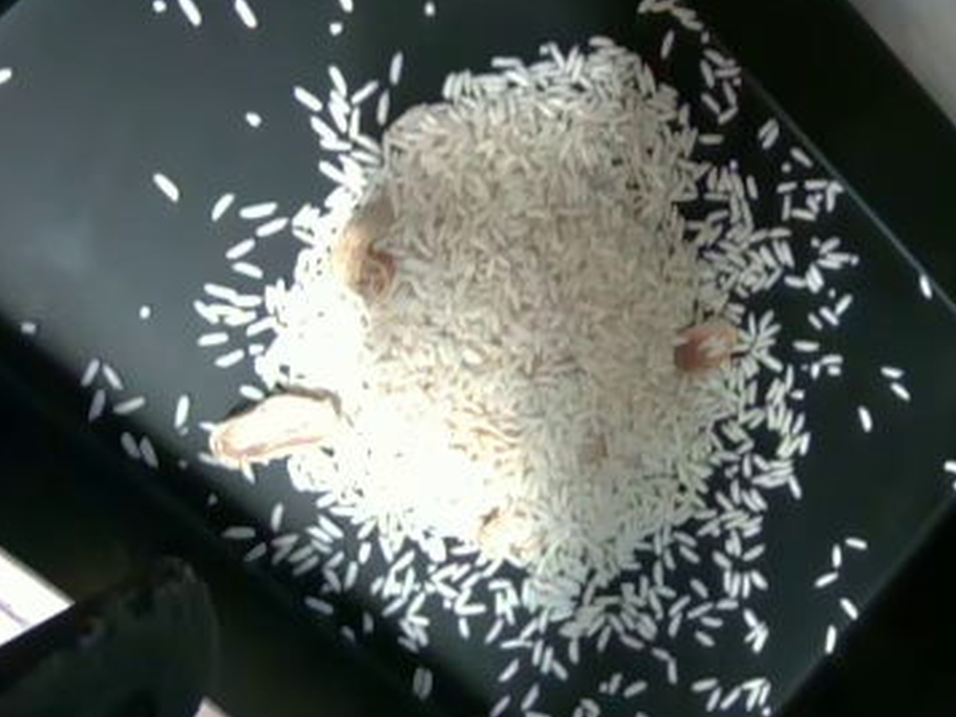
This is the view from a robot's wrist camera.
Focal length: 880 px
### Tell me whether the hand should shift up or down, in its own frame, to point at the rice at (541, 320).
down

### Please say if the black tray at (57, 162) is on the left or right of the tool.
left

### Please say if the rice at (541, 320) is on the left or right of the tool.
left

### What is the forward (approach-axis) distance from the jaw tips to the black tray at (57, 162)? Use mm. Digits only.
107

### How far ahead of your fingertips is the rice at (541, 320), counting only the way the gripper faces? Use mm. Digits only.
114

